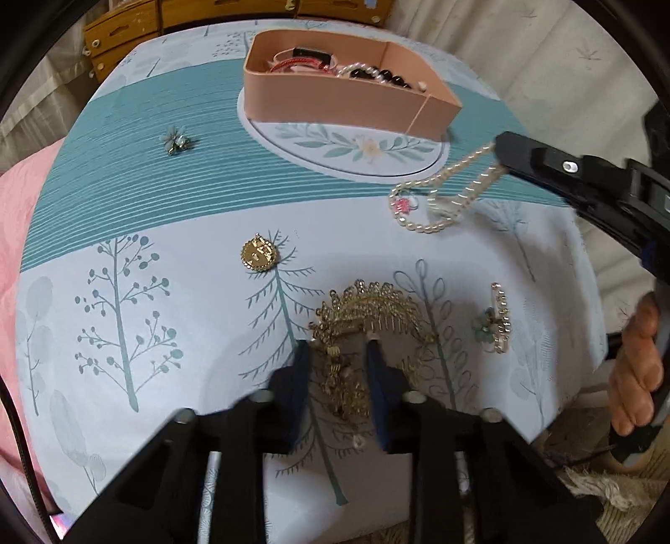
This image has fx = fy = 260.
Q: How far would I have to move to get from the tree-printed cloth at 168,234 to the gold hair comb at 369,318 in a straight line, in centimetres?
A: About 12.9 centimetres, straight-line.
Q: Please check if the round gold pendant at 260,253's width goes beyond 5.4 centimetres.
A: no
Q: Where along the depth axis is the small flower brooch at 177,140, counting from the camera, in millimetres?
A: I'd estimate 138 millimetres.
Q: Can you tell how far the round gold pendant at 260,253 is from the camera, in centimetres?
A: 13.4 centimetres.
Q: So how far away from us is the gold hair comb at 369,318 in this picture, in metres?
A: The depth is 0.140 metres.
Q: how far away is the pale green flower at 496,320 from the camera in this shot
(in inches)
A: Roughly 5.8 inches from the viewpoint.
